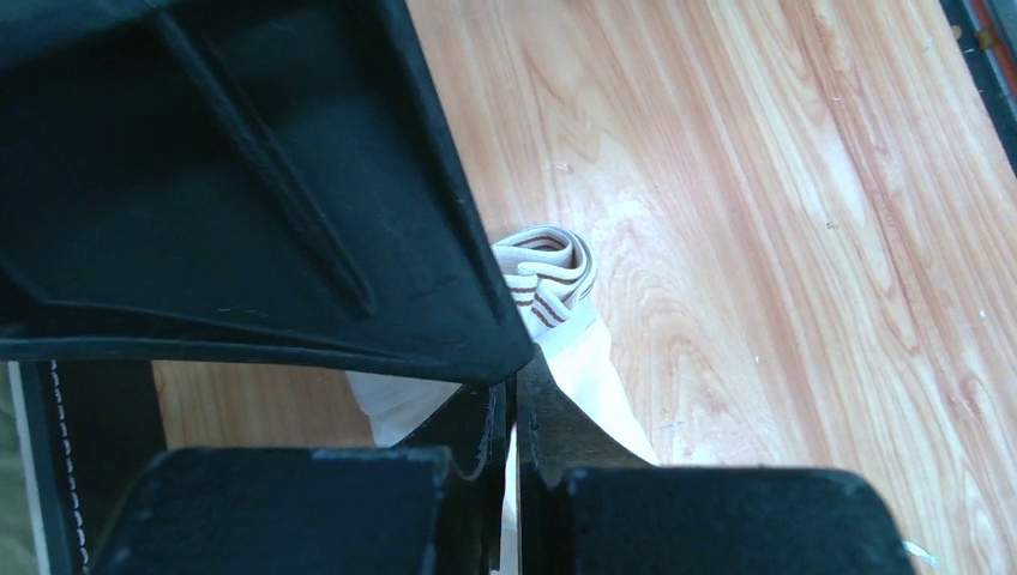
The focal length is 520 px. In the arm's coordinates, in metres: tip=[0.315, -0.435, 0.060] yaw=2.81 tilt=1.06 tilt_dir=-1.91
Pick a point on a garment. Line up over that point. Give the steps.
Garment: at (559, 324)
Where the gripper would land: (513, 353)
Error right in the image: about 0.014 m
Error up in the image: about 0.010 m
Image right, in the arm's axes = (cos(yaw), sin(yaw)) = (cos(2.81), sin(2.81)) = (-0.946, 0.326)
Image up, in the arm's axes = (-sin(yaw), cos(yaw)) = (-0.326, -0.946)
Move = error right * image right + error up * image up = 0.014 * (-0.946, 0.326) + 0.010 * (-0.326, -0.946) = (-0.017, -0.005) m
New position = tip + move = (0.315, -0.435) + (-0.017, -0.005) = (0.298, -0.440) m
Length of the move = sqrt((-0.017)^2 + (-0.005)^2) = 0.018 m
Lined up before moving (within 0.02 m)? 0.018 < 0.02, so yes
